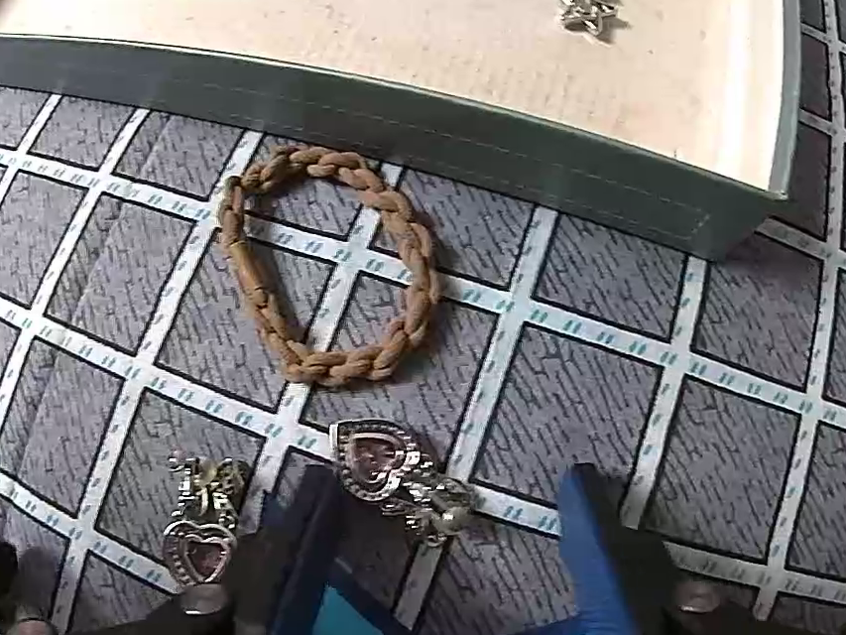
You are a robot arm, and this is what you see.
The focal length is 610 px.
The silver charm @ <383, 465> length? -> Roughly 3.3 centimeters at its longest.
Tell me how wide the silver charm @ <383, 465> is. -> Just about 1.6 centimeters.
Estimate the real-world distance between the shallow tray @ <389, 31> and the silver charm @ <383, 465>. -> The distance is about 10.8 centimeters.
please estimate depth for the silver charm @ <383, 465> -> About 11.8 centimeters from the camera.
